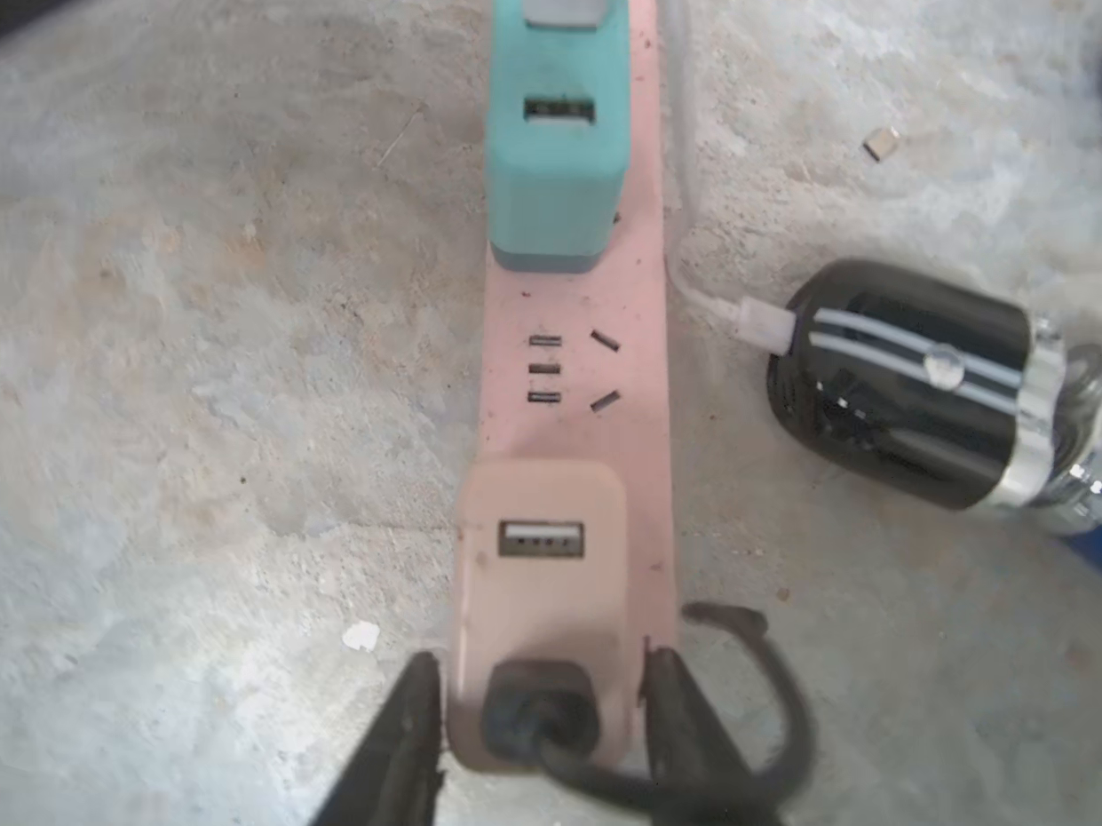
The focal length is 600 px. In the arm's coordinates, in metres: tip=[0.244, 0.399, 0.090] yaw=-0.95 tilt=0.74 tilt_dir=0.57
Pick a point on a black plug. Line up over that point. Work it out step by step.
Black plug: at (541, 700)
Going straight down, the gripper lands at: (544, 676)
Error right in the image ~ -0.002 m
Error up in the image ~ 0.001 m
Image right, in the arm's axes = (cos(yaw), sin(yaw)) = (cos(-0.95), sin(-0.95)) = (0.582, -0.813)
Image up, in the arm's axes = (-sin(yaw), cos(yaw)) = (0.813, 0.582)
Move = error right * image right + error up * image up = -0.002 * (0.582, -0.813) + 0.001 * (0.813, 0.582) = (0.000, 0.002) m
Goal = tip + move = (0.244, 0.399) + (0.000, 0.002) = (0.244, 0.401) m
Length of the move = sqrt(0.000**2 + 0.002**2) = 0.002 m
Lined up before moving (within 0.02 m)? 0.002 < 0.02, so yes
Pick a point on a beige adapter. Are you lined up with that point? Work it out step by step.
Beige adapter: at (528, 604)
Going straight down, the gripper lands at: (544, 676)
Error right in the image ~ -0.003 m
Error up in the image ~ 0.012 m
Image right, in the arm's axes = (cos(yaw), sin(yaw)) = (cos(-0.95), sin(-0.95)) = (0.582, -0.813)
Image up, in the arm's axes = (-sin(yaw), cos(yaw)) = (0.813, 0.582)
Move = error right * image right + error up * image up = -0.003 * (0.582, -0.813) + 0.012 * (0.813, 0.582) = (0.008, 0.009) m
Goal = tip + move = (0.244, 0.399) + (0.008, 0.009) = (0.252, 0.408) m
Length of the move = sqrt(0.008**2 + 0.009**2) = 0.012 m
Lined up (within 0.02 m)? 0.012 < 0.02, so yes
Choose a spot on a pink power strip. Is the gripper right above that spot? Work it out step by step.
Pink power strip: at (606, 308)
Going straight down, the gripper lands at: (544, 676)
Error right in the image ~ 0.015 m
Error up in the image ~ 0.066 m
Image right, in the arm's axes = (cos(yaw), sin(yaw)) = (cos(-0.95), sin(-0.95)) = (0.582, -0.813)
Image up, in the arm's axes = (-sin(yaw), cos(yaw)) = (0.813, 0.582)
Move = error right * image right + error up * image up = 0.015 * (0.582, -0.813) + 0.066 * (0.813, 0.582) = (0.062, 0.026) m
Goal = tip + move = (0.244, 0.399) + (0.062, 0.026) = (0.306, 0.425) m
Length of the move = sqrt(0.062**2 + 0.026**2) = 0.067 m
Lined up (within 0.02 m)? 0.067 >= 0.02, so no
